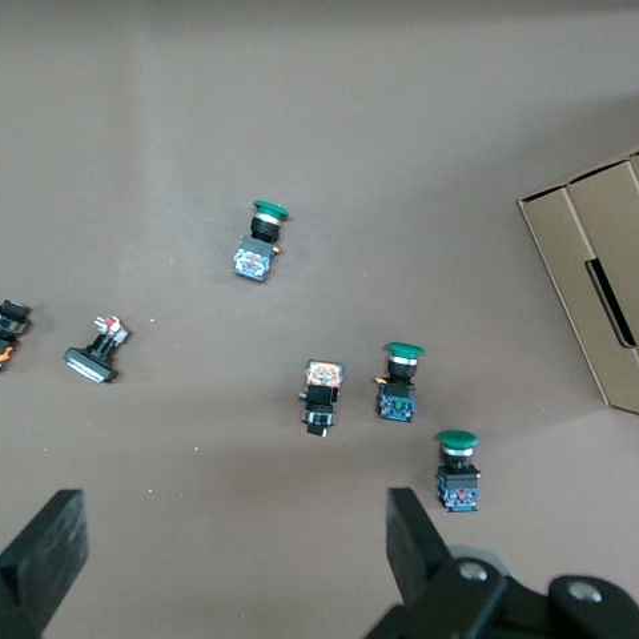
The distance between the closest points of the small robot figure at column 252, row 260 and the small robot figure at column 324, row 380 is 4 in.
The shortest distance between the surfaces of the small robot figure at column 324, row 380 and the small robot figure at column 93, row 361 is 7 in.
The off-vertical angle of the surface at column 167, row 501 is 90°.
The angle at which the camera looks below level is 85°.
